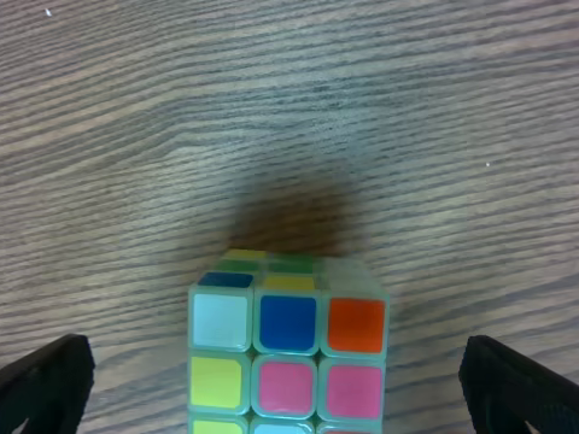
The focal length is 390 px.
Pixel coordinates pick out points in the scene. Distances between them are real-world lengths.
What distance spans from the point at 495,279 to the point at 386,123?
7.7cm

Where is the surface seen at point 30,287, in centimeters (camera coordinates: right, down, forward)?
(-11.8, 3.2, 17.1)

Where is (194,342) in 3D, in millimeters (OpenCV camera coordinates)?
(-27, 36, 110)

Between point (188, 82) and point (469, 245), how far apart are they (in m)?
0.134

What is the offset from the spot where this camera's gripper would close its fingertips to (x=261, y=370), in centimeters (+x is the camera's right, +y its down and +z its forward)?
(-0.3, 0.9, 1.5)

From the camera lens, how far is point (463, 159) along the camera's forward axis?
0.524ft

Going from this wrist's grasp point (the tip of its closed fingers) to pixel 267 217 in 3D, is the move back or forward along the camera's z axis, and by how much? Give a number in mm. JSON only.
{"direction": "forward", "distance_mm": 70}

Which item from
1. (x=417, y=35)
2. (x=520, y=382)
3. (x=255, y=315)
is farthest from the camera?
(x=417, y=35)

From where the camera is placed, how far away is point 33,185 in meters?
0.167

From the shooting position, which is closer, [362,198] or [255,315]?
[255,315]

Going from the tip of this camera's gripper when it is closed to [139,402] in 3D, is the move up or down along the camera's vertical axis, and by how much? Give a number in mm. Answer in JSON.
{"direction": "down", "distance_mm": 49}

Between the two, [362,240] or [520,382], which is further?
[362,240]

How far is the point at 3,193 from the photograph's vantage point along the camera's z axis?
168 millimetres

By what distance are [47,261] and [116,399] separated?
0.070 metres

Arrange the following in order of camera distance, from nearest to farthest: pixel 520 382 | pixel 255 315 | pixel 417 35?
pixel 520 382 < pixel 255 315 < pixel 417 35

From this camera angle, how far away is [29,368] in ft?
0.234

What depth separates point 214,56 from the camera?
16.0cm

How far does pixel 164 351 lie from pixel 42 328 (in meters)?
0.058

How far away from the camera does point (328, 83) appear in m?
0.159

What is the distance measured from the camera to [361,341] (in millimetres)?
108

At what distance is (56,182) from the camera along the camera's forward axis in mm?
167

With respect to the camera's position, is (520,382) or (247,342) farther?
(247,342)

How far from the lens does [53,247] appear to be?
16.9 cm

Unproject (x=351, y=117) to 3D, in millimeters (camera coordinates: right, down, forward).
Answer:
(25, -40, 160)

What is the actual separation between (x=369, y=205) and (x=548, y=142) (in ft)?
0.241

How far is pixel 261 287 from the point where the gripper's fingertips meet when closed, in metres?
0.021

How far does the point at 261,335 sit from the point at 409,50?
0.406 ft
